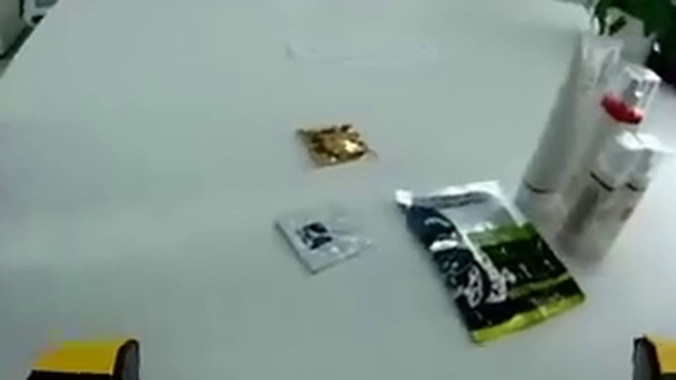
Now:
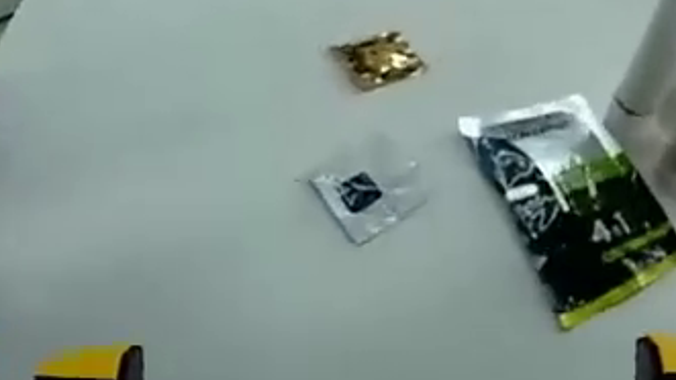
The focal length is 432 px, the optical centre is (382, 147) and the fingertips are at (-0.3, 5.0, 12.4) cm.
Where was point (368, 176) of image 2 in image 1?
[322, 225]
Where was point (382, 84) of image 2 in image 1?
[336, 163]
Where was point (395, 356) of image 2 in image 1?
[340, 353]
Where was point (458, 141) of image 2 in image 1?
[394, 208]
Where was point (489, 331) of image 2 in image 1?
[415, 340]
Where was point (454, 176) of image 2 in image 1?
[390, 232]
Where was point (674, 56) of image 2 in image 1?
[573, 145]
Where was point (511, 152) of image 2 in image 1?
[437, 217]
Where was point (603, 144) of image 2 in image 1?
[512, 215]
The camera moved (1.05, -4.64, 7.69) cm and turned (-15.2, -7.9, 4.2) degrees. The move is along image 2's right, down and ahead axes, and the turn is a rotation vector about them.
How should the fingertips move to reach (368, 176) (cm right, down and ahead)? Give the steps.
In image 1: (322, 225)
Lens distortion: small
Without the rotation = (322, 225) rotated by (15.2, 7.9, -4.2) degrees = (384, 111)
Parallax in y = 111 - 176 = -65 px
Pixels from centre = 111 - 147 = -36 px
Depth = (focal length · move down - pixels from centre · move ahead) / parallax = (432 · (-4.64) - (-36) · 7.69) / (-65) = (-2004.48 - (-276.84)) / (-65) = -1727.64 / (-65) = 26.6 cm
Right of the camera = (x - centre x) · depth / focal length = (368 - 382) · 26.6 / 432 = -0.9 cm
Down from the camera = (y - centre y) · depth / focal length = (176 - 147) · 26.6 / 432 = 1.8 cm
Offset = (right, down, depth) - fingertips = (-0.9, 1.8, 26.6) - (-0.3, 5.0, 12.4) = (-0.6, -3.2, 14.2) cm
Between the fingers? no
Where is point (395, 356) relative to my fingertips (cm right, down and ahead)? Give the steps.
In image 1: (340, 353)
Lens distortion: significant, but it mostly cancels in the depth
Without the rotation = (340, 353) rotated by (15.2, 7.9, -4.2) degrees = (411, 225)
Parallax in y = 225 - 356 = -131 px
Pixels from centre = 225 - 147 = 78 px
Depth = (focal length · move down - pixels from centre · move ahead) / parallax = (432 · (-4.64) - 78 · 7.69) / (-131) = (-2004.48 - 599.82) / (-131) = -2604.3 / (-131) = 19.9 cm
Right of the camera ≈ 0.6 cm
Down from the camera ≈ 10.6 cm
Offset = (right, down, depth) - fingertips = (0.6, 10.6, 19.9) - (-0.3, 5.0, 12.4) = (0.9, 5.6, 7.5) cm
Between the fingers? no
